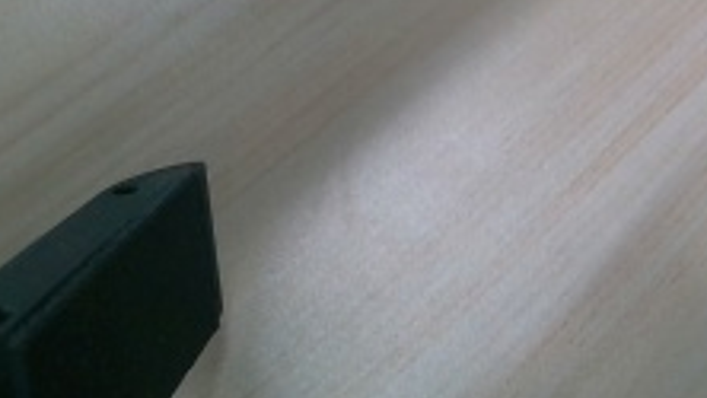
Q1. Depth of point <386, 90> from the viewer in millimetres? A rough figure will do. Tell me briefly.
A1. 142mm.

Q2. Camera-to-point <460, 211> range in millimetres? A rough figure will do. Tell me briefly.
A2. Estimated at 131mm.

Q3. What's the depth of point <689, 113> in this frame in millimetres? A rough figure will do. Tell me briefly.
A3. About 140mm.

Q4. How far would I have to move to get from point <122, 49> to point <409, 148> in a straight line in millimetres? A rough figure will do. Tell me briefly.
A4. ~61mm

